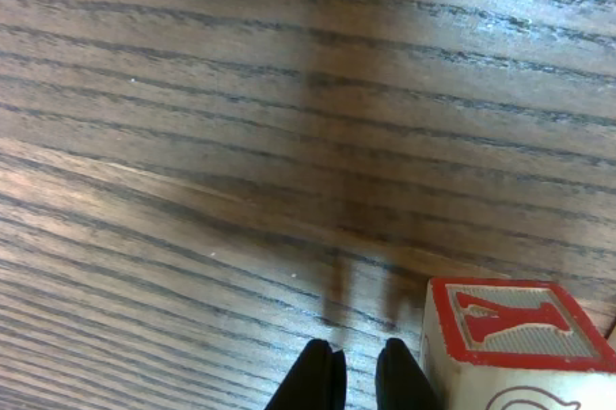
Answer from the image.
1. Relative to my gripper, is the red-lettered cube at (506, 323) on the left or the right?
right
